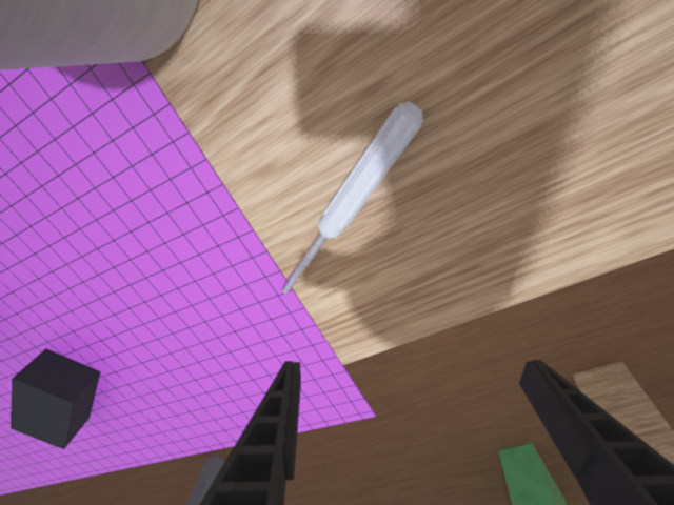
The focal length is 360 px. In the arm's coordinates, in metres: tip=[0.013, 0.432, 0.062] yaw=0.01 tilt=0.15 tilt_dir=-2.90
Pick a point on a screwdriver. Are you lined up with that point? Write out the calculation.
Screwdriver: pixel (363, 179)
Where the gripper would land: (402, 235)
Error right in the image ≈ -0.022 m
Error up in the image ≈ 0.034 m
Image right, in the arm's axes = (cos(yaw), sin(yaw)) = (cos(0.01), sin(0.01)) = (1.000, 0.010)
Image up, in the arm's axes = (-sin(yaw), cos(yaw)) = (-0.010, 1.000)
Move = error right × image right + error up × image up = -0.022 × (1.000, 0.010) + 0.034 × (-0.010, 1.000) = (-0.022, 0.034) m
Goal = tip + move = (0.013, 0.432) + (-0.022, 0.034) = (-0.009, 0.466) m
Length of the move = √((-0.022)² + 0.034²) = 0.040 m
Lined up (within 0.02 m)? 0.040 ≥ 0.02, so no
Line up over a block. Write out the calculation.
Block: pixel (53, 398)
Where the gripper would land: (402, 235)
Error right in the image ≈ -0.228 m
Error up in the image ≈ -0.132 m
Image right, in the arm's axes = (cos(yaw), sin(yaw)) = (cos(0.01), sin(0.01)) = (1.000, 0.010)
Image up, in the arm's axes = (-sin(yaw), cos(yaw)) = (-0.010, 1.000)
Move = error right × image right + error up × image up = -0.228 × (1.000, 0.010) + (-0.132) × (-0.010, 1.000) = (-0.227, -0.134) m
Goal = tip + move = (0.013, 0.432) + (-0.227, -0.134) = (-0.214, 0.298) m
Length of the move = √((-0.227)² + (-0.134)²) = 0.264 m
Lined up before the move (within 0.02 m)? 0.264 ≥ 0.02, so no
